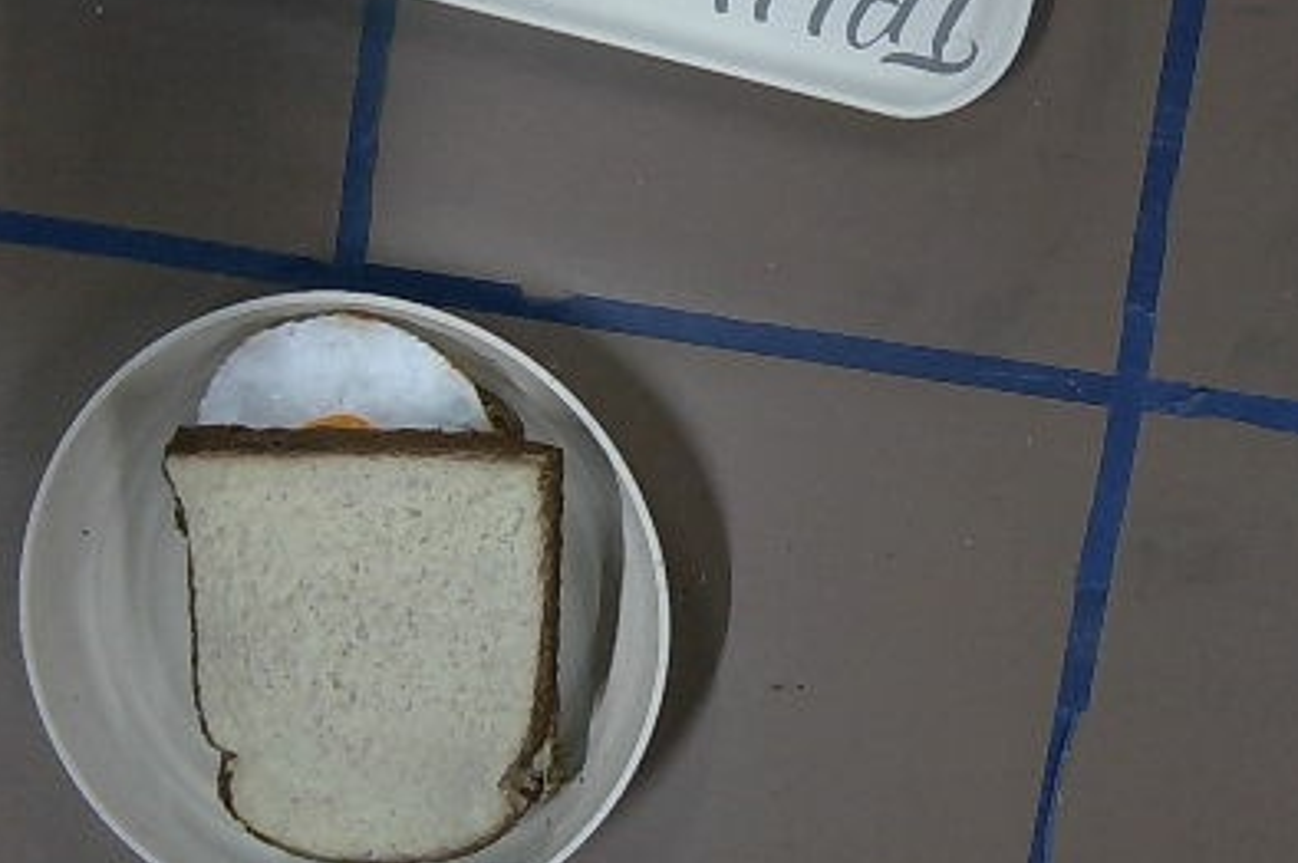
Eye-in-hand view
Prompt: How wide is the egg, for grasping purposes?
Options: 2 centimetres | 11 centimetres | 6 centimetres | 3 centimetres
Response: 3 centimetres

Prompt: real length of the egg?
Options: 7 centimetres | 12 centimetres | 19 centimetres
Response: 7 centimetres

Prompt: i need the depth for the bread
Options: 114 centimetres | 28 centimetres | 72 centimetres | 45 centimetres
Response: 45 centimetres

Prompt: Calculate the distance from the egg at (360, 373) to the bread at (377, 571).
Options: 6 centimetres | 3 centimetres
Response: 6 centimetres

